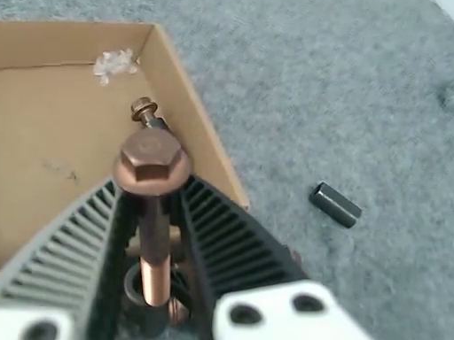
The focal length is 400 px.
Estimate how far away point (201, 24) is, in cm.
38.5
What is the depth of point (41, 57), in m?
0.285
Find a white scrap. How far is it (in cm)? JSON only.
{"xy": [113, 62], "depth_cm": 30.1}
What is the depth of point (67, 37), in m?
0.281
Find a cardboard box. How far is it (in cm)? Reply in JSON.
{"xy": [27, 131], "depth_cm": 25.8}
